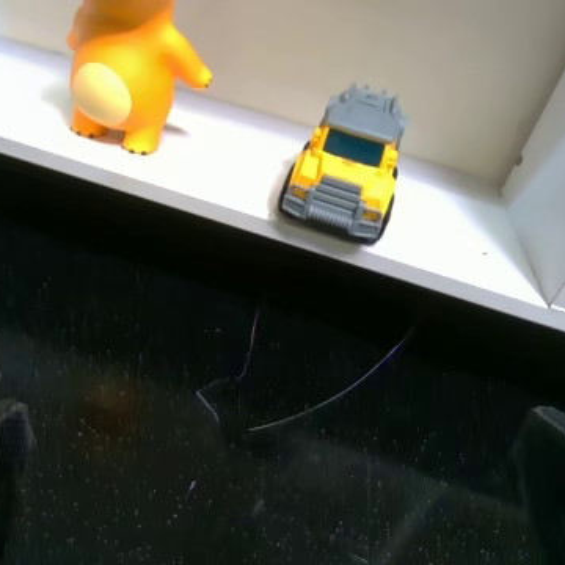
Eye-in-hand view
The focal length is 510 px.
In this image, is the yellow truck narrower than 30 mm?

No.

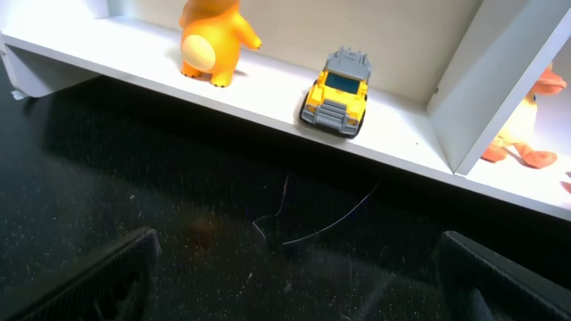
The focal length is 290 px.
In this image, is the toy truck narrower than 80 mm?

Yes.

